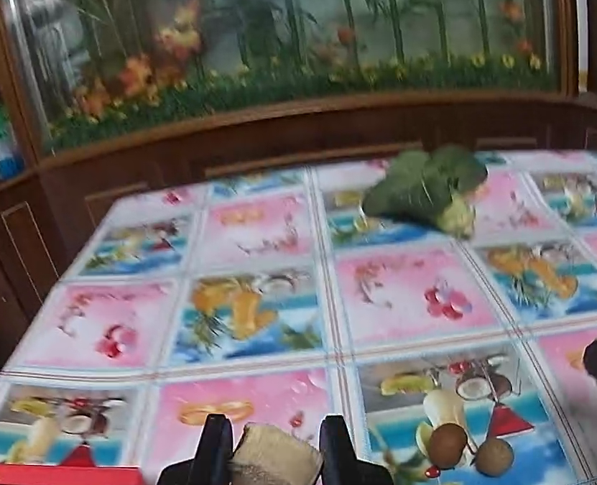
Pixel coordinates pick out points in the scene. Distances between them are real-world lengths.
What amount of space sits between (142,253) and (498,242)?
15.85 inches

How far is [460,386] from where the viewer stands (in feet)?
0.912

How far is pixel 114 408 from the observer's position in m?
0.296

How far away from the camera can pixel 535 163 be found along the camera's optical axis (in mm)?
569

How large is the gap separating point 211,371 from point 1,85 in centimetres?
133.3

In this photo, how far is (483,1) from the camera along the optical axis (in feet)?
3.976

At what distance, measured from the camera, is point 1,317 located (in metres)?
1.330

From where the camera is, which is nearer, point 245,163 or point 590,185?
point 590,185

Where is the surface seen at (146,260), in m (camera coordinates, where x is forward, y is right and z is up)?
(0.488, -0.174, -0.018)

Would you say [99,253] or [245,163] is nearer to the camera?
[99,253]

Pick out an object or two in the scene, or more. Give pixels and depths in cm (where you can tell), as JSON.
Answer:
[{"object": "beige cut chunk", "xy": [275, 472], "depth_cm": 10.2}, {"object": "green leafy vegetable", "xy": [424, 194], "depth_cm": 46.1}, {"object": "glass flower panel", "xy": [281, 7]}]

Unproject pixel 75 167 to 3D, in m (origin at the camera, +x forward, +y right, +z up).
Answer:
(1.272, -0.698, 0.259)

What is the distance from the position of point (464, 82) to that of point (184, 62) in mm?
860

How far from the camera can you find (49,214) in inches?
52.60

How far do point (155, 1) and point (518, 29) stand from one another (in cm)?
114.4

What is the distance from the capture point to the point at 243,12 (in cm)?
119.1

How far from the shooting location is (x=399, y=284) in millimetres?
394
